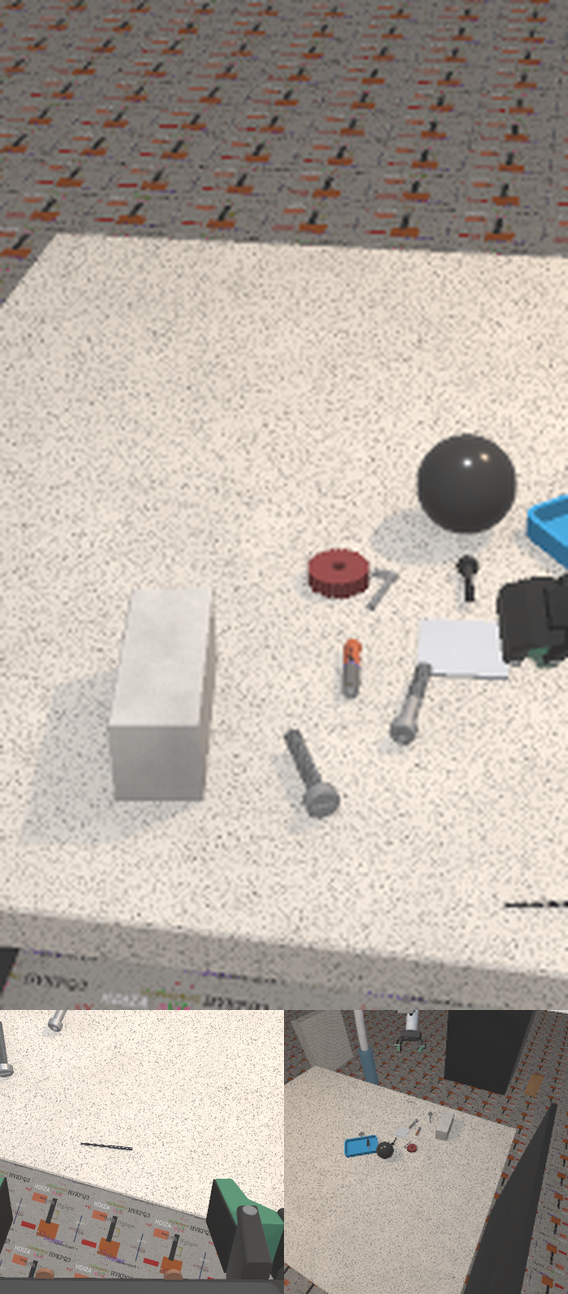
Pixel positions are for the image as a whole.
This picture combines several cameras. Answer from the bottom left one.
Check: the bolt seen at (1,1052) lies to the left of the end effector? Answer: yes
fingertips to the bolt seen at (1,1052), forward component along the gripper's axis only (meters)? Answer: 0.259 m
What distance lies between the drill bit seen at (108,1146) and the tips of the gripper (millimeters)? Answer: 220 mm
